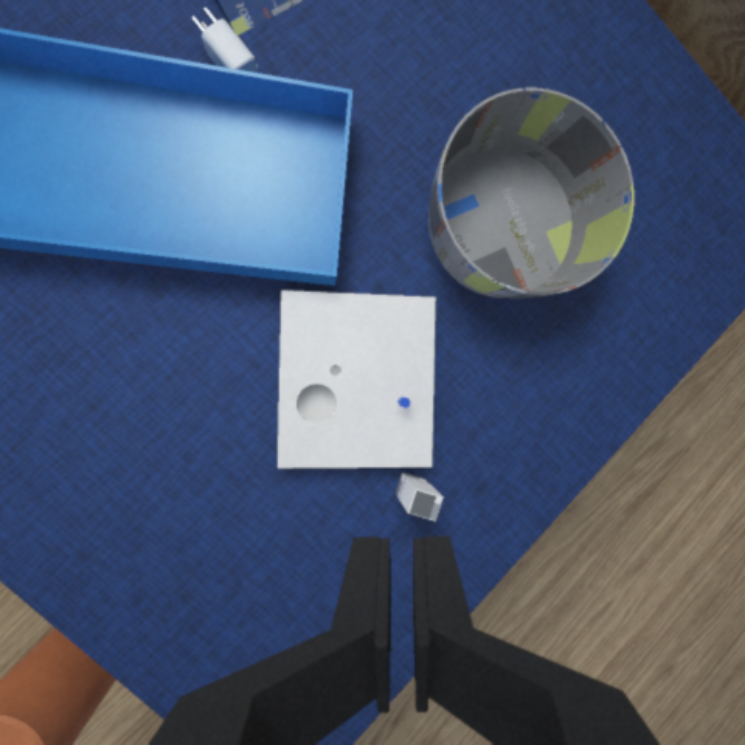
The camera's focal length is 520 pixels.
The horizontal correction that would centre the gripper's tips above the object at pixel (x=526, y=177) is 242 mm.
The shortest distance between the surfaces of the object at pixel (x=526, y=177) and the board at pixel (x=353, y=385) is 27 mm.
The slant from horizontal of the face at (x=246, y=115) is 0°.
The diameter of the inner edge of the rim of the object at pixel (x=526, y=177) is 161 mm.
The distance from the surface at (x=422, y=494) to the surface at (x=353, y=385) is 114 mm.
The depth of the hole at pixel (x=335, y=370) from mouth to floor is 8 mm.
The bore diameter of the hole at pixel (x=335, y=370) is 10 mm.
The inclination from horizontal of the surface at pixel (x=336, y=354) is 0°.
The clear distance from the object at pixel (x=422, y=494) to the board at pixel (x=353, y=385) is 8 mm.
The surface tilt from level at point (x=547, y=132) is 83°.
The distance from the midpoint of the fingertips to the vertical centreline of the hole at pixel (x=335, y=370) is 42 mm.
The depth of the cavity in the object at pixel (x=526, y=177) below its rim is 85 mm.
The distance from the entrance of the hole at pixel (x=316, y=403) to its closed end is 18 mm.
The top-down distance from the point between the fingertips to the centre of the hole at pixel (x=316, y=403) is 24 mm.
